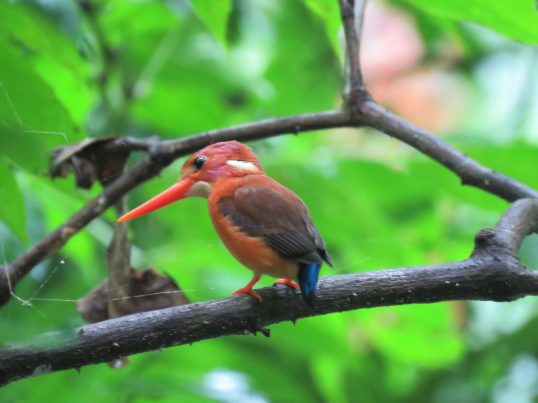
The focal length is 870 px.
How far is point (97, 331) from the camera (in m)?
0.332
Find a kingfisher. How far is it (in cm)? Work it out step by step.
Position in the image: (250, 216)
Edges: (185, 161), (318, 274)
Size in the image = sqrt((318 - 185)^2 + (274 - 161)^2) = 175 px
Real size ≈ 7.0 cm
Depth = focal length * real size / size in the image = 870 * 7.0 / 175 = 34.8 cm
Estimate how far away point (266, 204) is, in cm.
34.6
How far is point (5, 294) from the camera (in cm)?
37.5
